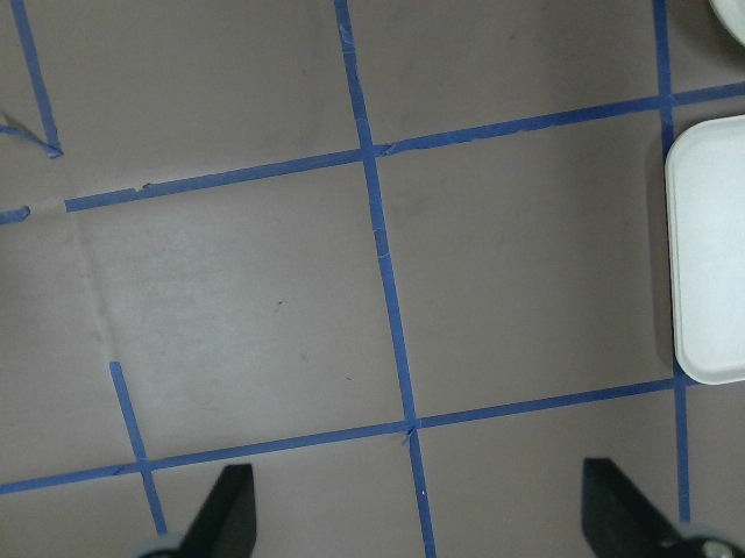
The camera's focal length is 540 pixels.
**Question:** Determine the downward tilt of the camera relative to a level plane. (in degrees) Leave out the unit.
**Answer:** 78

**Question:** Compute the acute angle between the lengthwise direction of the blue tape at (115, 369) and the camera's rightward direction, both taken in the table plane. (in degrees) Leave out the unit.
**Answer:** 80

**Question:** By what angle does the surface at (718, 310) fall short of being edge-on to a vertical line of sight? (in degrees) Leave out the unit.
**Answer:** 89

